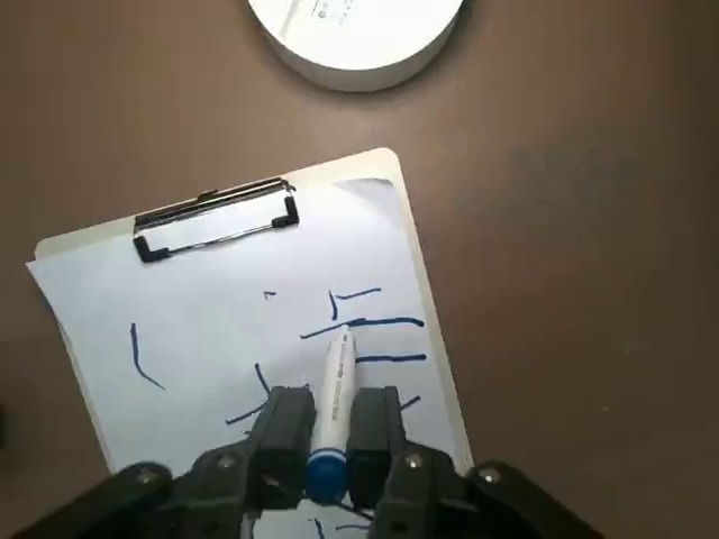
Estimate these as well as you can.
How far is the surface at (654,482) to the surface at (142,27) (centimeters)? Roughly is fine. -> Close to 42 centimeters.
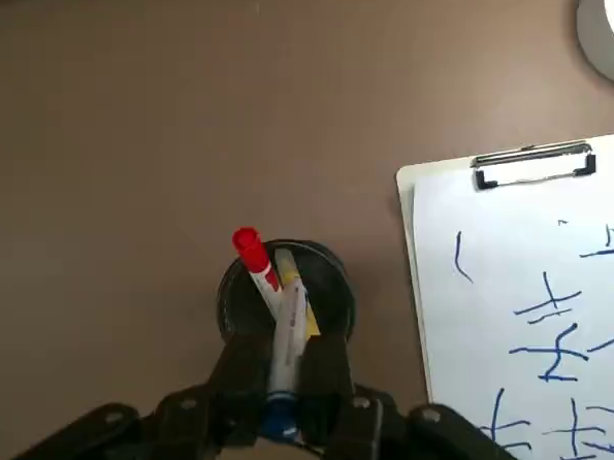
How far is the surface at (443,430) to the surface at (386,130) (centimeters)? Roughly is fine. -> Close to 29 centimeters.
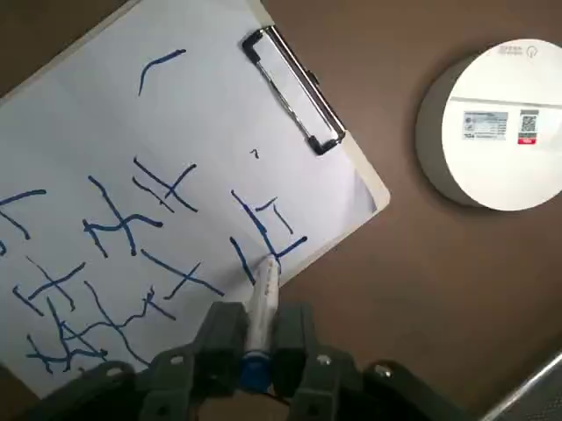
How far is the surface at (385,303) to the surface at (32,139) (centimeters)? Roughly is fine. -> Close to 29 centimeters.
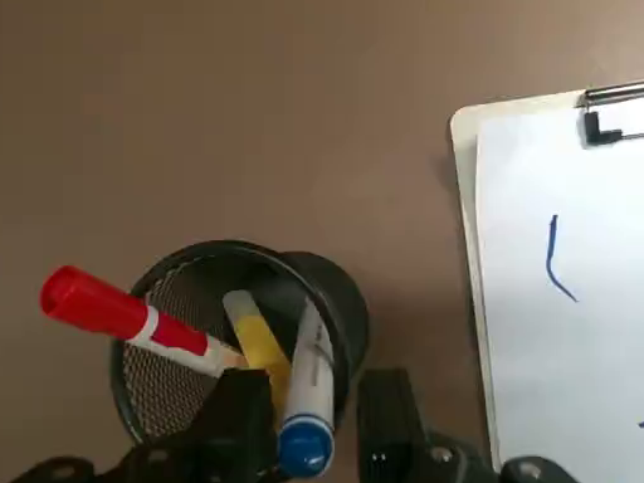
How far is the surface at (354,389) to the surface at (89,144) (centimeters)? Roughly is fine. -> Close to 21 centimeters.
